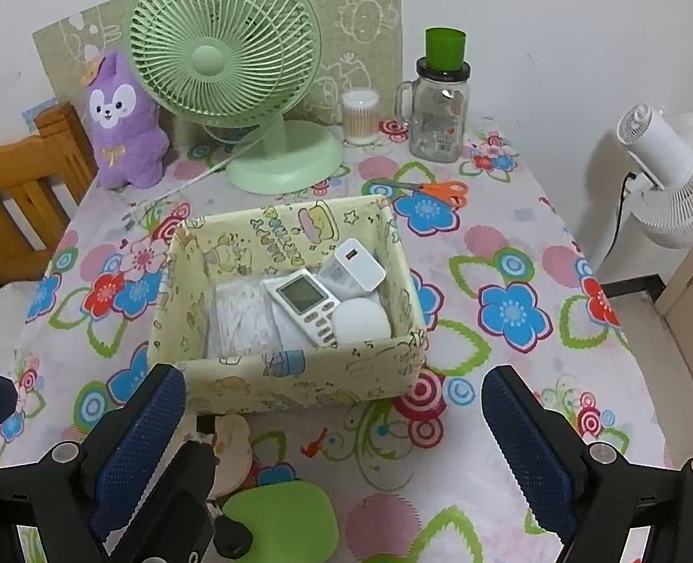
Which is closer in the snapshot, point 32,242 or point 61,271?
point 61,271

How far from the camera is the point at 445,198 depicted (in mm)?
492

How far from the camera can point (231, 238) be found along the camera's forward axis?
36.0cm

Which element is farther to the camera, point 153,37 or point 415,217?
point 415,217

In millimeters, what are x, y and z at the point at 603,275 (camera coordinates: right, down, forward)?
(856, -8, 1126)

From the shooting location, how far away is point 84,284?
43.2 cm

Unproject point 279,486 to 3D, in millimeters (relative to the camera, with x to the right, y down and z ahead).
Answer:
(-51, 162, 281)

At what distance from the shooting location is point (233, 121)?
0.422 m

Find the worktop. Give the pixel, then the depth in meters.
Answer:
(517, 516), 0.256 meters

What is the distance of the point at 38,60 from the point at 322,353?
0.672 metres

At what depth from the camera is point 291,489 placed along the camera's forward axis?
11.01 inches

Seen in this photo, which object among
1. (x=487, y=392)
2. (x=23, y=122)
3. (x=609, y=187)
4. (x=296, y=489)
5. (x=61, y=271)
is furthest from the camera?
(x=609, y=187)

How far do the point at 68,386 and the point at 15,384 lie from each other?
3.68 inches

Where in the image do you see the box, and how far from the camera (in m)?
(233, 380), 0.259 m

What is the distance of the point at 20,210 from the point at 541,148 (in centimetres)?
112.4

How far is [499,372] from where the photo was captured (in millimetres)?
107

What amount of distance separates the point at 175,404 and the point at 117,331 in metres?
0.348

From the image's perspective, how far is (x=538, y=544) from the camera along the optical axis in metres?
0.238

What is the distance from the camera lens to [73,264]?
0.455 m
